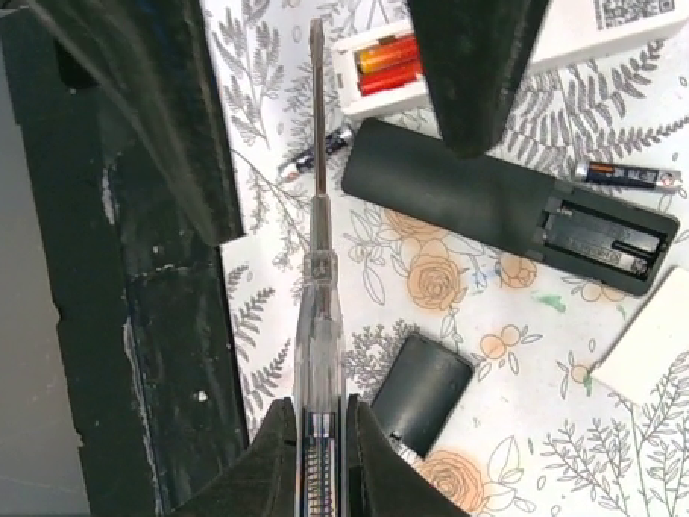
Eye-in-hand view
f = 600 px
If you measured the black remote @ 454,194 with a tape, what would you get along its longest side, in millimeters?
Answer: 147
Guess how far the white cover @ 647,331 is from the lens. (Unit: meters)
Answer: 0.265
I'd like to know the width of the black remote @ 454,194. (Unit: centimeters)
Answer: 3.8
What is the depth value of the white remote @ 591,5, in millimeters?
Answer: 240
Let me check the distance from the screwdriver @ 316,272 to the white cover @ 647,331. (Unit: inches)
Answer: 7.4
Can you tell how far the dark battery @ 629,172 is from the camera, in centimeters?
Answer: 25.4
